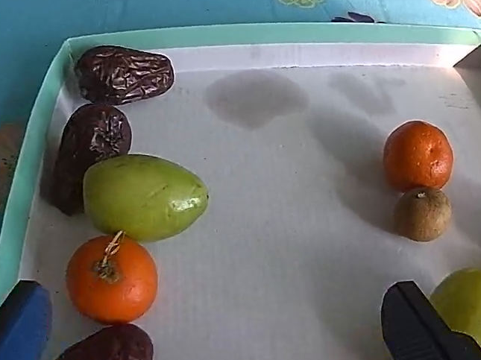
The estimated width of the green fruit at pixel (x=142, y=196) is 1.4 inches.
Comparing the big dark wrinkled fruit at pixel (x=97, y=132) and the green fruit at pixel (x=142, y=196), the more distant object is the big dark wrinkled fruit.
At full length, the green fruit at pixel (x=142, y=196) measures close to 2.0 inches.
